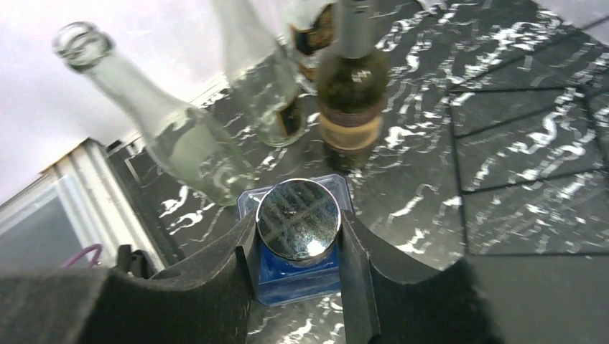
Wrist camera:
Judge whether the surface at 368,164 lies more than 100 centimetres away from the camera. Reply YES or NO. NO
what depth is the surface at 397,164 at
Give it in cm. 45.4 centimetres
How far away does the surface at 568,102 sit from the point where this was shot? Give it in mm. 455 millimetres
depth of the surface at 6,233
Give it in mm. 492 millimetres
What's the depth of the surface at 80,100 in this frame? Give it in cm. 46.5 centimetres
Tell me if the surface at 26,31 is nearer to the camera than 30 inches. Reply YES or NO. YES
